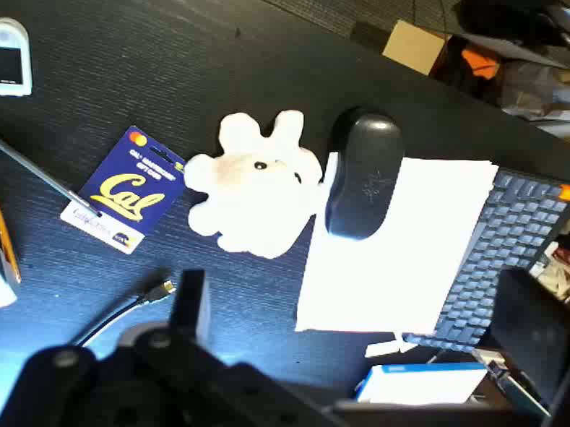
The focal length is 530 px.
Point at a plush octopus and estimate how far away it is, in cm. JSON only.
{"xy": [253, 186], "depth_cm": 53.8}
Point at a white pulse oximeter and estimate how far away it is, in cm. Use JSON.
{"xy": [6, 55], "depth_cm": 46.8}
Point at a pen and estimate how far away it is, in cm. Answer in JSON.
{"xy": [32, 165], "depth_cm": 54.1}
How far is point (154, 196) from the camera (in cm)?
60.3
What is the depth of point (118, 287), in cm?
65.9
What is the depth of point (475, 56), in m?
1.359
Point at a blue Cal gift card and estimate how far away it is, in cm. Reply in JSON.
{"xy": [126, 186], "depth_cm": 58.7}
